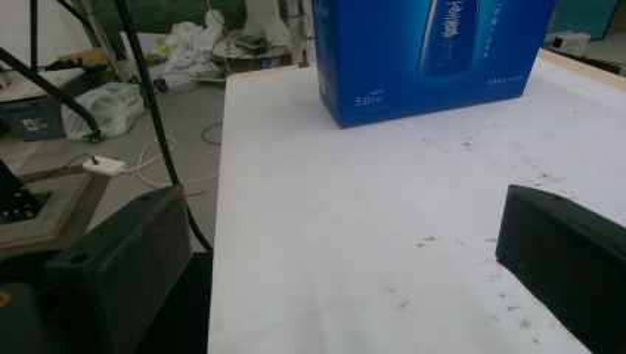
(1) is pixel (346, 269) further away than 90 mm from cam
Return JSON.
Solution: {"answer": true}
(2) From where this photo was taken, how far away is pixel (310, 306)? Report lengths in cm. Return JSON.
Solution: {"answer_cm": 19.3}
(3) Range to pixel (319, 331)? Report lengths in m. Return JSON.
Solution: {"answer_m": 0.180}
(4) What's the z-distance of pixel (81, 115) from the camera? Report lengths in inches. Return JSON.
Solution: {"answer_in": 86.2}
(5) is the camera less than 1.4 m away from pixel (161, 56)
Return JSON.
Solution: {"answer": false}
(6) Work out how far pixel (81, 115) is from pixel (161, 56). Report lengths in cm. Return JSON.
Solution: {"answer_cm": 143.9}
